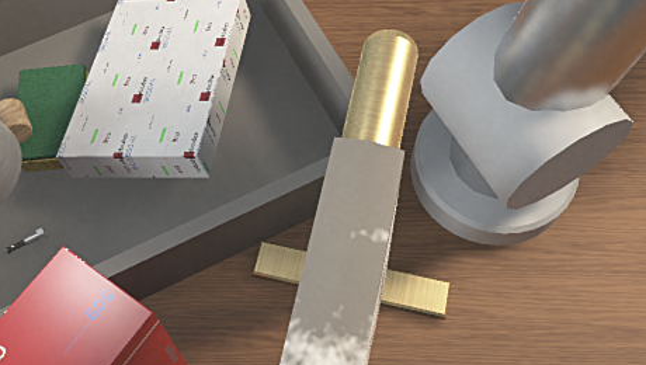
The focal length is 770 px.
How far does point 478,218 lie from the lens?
0.626 meters

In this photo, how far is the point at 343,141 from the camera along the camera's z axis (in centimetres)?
30.5

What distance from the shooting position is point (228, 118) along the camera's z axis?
2.288 ft

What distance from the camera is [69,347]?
394mm

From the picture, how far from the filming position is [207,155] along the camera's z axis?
1.972 feet

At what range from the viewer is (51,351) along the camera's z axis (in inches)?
15.46
